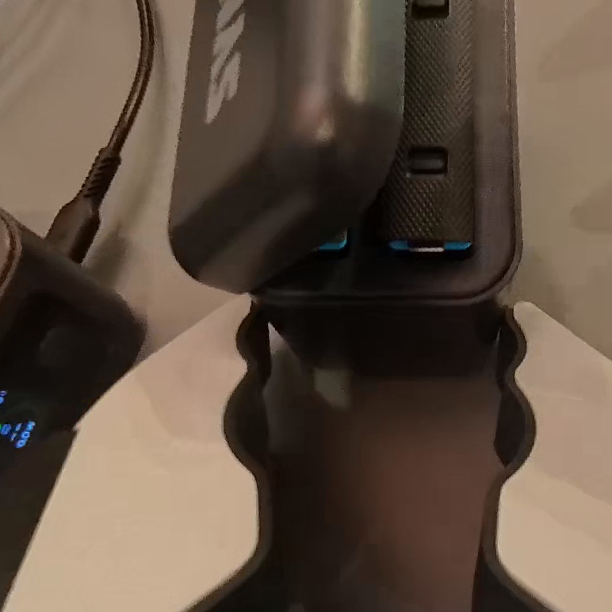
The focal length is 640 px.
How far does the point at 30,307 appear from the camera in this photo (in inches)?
4.90

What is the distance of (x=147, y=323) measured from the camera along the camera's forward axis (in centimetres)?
16.5

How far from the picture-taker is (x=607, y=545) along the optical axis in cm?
6.9

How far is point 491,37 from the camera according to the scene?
0.365 ft

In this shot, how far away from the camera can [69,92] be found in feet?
0.64

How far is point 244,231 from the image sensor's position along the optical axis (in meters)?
0.08

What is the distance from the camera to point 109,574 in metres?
0.07
